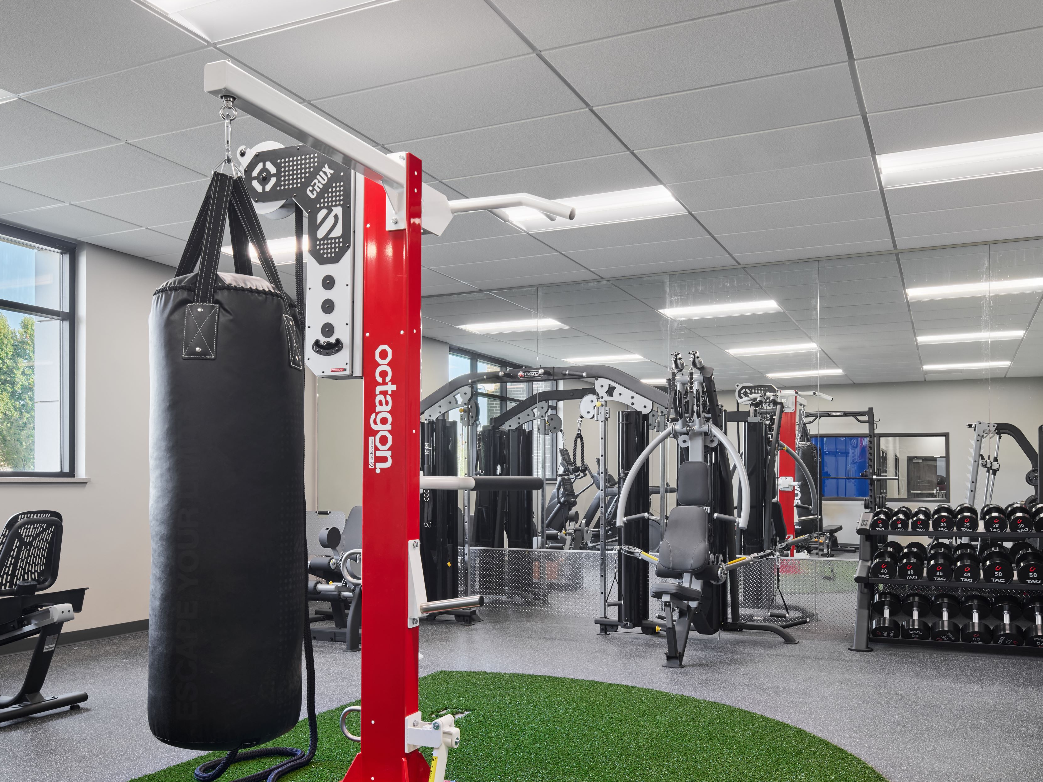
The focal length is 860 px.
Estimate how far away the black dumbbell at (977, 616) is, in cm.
539.8
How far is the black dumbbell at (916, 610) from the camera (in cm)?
553.9
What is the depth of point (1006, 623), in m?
5.36
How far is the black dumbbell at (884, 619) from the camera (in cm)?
562.5
